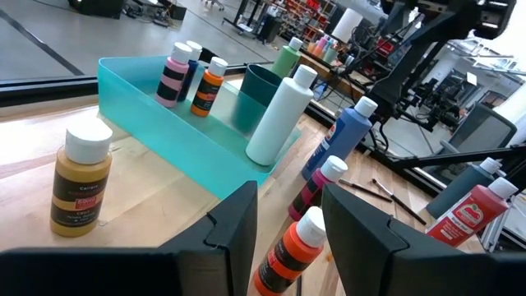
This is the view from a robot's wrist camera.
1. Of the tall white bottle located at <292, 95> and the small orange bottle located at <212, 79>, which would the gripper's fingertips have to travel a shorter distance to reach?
tall white bottle
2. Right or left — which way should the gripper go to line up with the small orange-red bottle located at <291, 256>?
right
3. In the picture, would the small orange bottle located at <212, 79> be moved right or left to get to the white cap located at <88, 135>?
left
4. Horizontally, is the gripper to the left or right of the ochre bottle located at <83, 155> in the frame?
right
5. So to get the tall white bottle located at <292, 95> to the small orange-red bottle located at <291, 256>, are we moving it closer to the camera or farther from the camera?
closer
